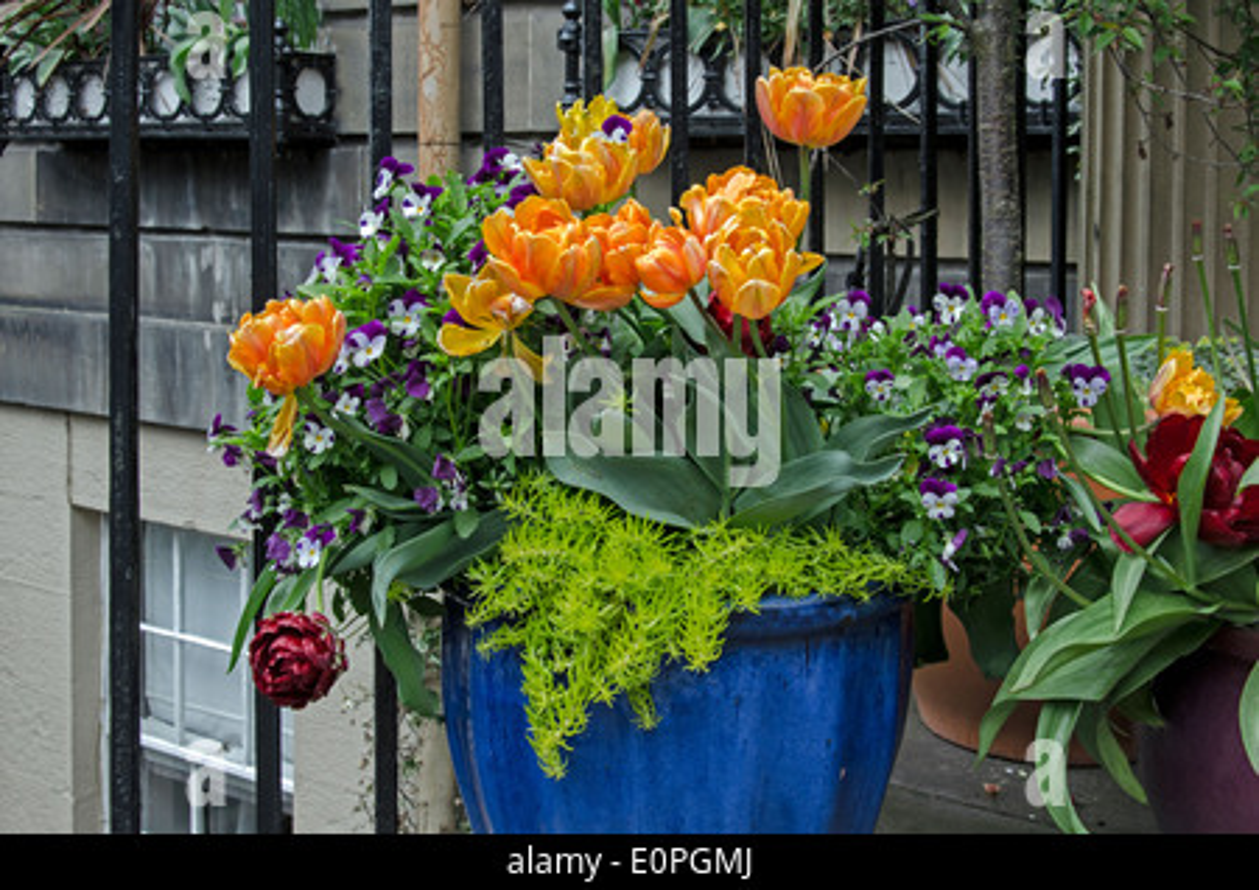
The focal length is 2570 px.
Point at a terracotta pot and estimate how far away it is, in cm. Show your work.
Location: (972, 698)
Edge pixels: (930, 664), (1081, 765)
Size in pixels = sqrt((1081 - 930)^2 + (765 - 664)^2) = 182 px
Physical size: about 19.8 cm
Depth = focal length * physical size / size in pixels = 2570 * 19.8 / 182 = 279.6 cm
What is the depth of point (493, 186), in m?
2.247
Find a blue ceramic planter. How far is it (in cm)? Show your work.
Location: (706, 740)
Edge pixels: (454, 768), (907, 695)
Size in pixels = sqrt((907 - 454)^2 + (768 - 695)^2) = 459 px
Physical size: about 37.0 cm
Depth = focal length * physical size / size in pixels = 2570 * 37.0 / 459 = 207.2 cm
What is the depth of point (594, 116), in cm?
222.2
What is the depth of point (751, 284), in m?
1.997
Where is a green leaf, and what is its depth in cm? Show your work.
Location: (1086, 642)
Edge pixels: (997, 695), (1187, 600)
Size in pixels = sqrt((1187 - 997)^2 + (695 - 600)^2) = 212 px
Physical size: about 17.3 cm
Depth = focal length * physical size / size in pixels = 2570 * 17.3 / 212 = 209.7 cm
